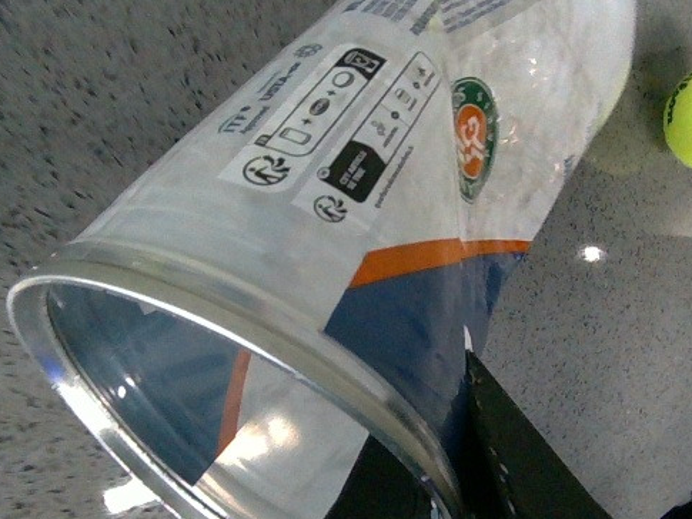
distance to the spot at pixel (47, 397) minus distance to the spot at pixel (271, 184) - 8.0 cm
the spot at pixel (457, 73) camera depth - 11.7 cm
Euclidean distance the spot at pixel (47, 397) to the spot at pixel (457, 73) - 13.7 cm
